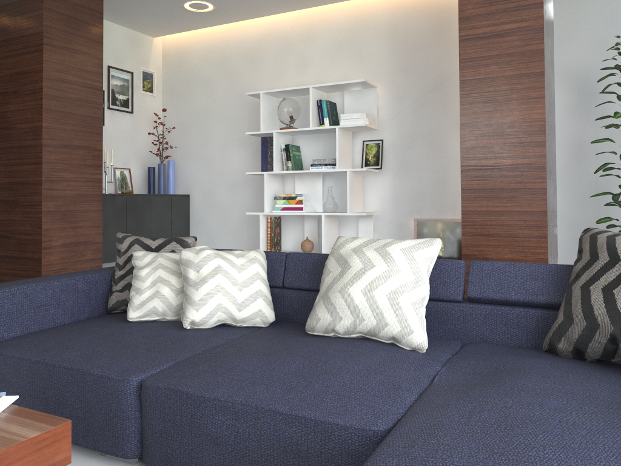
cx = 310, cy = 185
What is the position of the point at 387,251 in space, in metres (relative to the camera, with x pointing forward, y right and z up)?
(2.13, 0.31, -0.26)

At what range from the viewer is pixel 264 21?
5112mm

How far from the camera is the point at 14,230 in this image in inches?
160

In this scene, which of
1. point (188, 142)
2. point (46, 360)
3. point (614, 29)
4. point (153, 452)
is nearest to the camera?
point (153, 452)

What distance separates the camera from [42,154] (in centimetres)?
394

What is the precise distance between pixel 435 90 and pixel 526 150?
5.03 ft

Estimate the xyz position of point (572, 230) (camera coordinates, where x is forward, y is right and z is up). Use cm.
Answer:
(375, 184, -32)

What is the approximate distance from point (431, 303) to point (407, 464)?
3.62ft

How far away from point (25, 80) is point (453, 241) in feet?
11.5

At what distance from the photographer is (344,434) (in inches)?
53.3

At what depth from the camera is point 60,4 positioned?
161 inches

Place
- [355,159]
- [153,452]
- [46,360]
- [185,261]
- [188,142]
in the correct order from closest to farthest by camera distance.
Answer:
[153,452] → [46,360] → [185,261] → [355,159] → [188,142]

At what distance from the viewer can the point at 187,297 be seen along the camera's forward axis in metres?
2.27

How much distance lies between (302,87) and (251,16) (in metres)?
0.95

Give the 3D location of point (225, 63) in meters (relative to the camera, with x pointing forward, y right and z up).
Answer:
(5.31, -0.84, 1.21)

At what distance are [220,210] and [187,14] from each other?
187cm

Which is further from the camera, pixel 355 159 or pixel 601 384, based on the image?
pixel 355 159

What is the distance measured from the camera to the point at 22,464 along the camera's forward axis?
1.15m

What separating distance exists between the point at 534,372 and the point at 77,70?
3911 millimetres

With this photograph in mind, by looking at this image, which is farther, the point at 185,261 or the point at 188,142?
the point at 188,142

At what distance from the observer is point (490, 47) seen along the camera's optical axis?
3030 mm

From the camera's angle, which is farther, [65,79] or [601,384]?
[65,79]

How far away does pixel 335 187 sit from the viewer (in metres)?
4.73
